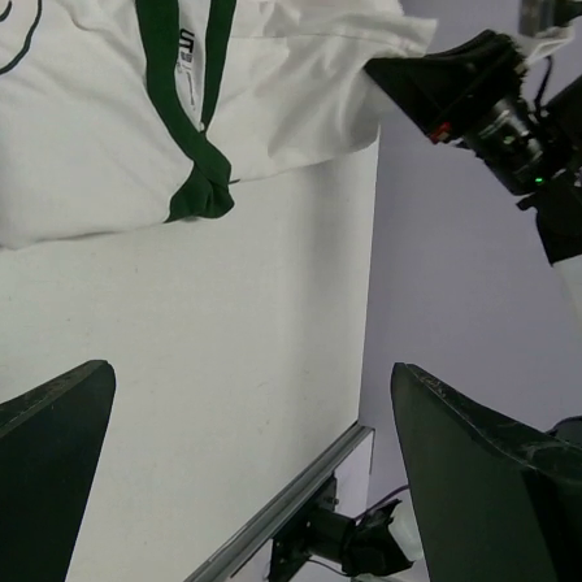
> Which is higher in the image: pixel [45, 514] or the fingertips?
The fingertips.
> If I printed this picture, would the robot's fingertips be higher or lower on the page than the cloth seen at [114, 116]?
Lower.
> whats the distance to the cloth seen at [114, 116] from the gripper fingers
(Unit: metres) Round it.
About 0.20 m.
